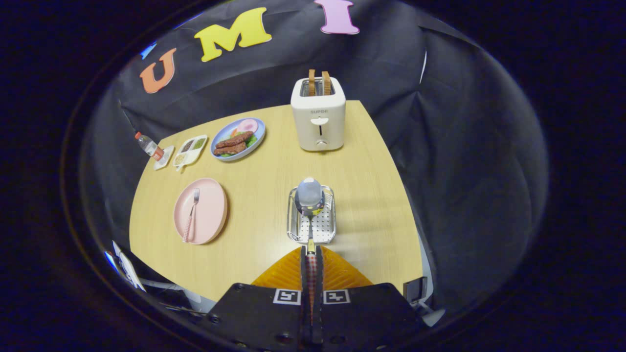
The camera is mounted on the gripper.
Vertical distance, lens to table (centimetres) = 32.8
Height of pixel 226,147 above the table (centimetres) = 3.2
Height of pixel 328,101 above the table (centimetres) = 17.1
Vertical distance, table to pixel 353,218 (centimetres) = 0.0
